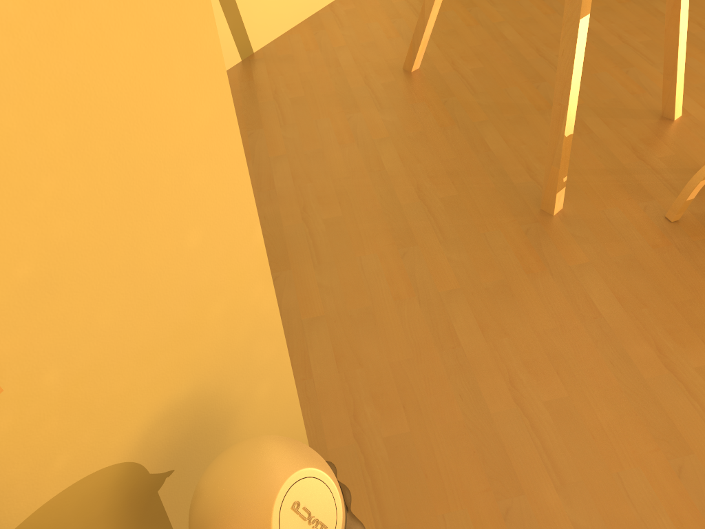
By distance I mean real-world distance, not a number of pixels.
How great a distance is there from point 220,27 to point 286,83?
0.37 metres

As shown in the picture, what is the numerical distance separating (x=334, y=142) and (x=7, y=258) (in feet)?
5.77

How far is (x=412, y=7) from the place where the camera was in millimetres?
3097

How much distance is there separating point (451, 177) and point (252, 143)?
0.76 m

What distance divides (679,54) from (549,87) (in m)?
0.50

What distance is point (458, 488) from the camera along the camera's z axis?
131 centimetres

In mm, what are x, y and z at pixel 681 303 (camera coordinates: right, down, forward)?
(879, 104, 1629)

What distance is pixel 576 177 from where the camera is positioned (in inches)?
80.3

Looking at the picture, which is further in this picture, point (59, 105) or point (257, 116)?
point (257, 116)

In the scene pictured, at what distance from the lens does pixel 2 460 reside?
669 millimetres

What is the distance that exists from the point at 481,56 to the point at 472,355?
1.63 meters

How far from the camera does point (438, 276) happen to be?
1753 mm

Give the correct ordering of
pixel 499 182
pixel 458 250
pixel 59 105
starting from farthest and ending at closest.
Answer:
1. pixel 499 182
2. pixel 458 250
3. pixel 59 105

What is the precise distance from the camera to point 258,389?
1.10m

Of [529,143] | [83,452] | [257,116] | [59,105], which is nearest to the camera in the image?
[59,105]

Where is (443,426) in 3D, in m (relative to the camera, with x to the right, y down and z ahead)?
(0.21, 0.37, 1.41)

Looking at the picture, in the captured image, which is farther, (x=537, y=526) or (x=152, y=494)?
(x=537, y=526)

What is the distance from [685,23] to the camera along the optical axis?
2.02 metres

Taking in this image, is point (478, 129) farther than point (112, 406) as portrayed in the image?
Yes

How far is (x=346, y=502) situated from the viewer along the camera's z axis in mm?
902

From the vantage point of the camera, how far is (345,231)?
6.28 ft

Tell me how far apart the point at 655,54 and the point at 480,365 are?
185 cm

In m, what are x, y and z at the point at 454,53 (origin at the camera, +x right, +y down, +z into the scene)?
(0.45, -0.94, 2.72)
